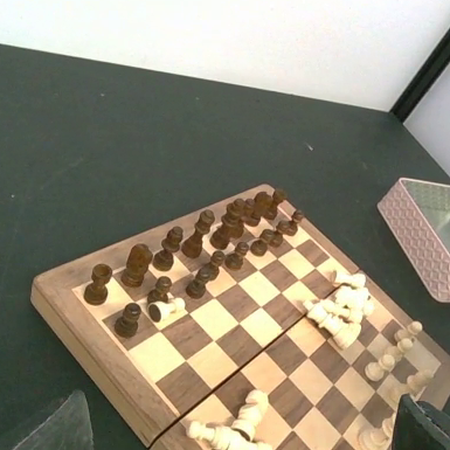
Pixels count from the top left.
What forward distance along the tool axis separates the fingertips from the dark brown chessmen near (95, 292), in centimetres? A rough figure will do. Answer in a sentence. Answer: In the gripper's forward direction, the gap from the tips to the dark brown chessmen near (95, 292) measures 21 cm.
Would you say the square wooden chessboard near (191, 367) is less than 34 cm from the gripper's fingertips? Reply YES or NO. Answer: YES.
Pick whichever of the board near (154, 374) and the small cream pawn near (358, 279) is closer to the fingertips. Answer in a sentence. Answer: Of the board near (154, 374) and the small cream pawn near (358, 279), the fingers are closer to the board.
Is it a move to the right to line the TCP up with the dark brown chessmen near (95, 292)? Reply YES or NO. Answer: NO.
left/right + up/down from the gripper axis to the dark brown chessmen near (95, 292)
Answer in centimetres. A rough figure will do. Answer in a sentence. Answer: To center the dark brown chessmen near (95, 292) on the tool axis, the gripper moves 11 cm left and 9 cm down.
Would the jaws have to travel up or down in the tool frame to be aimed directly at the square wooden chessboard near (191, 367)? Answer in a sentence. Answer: For pointing at the square wooden chessboard near (191, 367), the required vertical shift in gripper coordinates is down.
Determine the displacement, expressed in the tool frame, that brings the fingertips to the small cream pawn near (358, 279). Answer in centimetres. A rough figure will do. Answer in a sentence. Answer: Using the gripper's own axes, the move from the fingertips to the small cream pawn near (358, 279) is 11 cm right, 14 cm down and 33 cm forward.
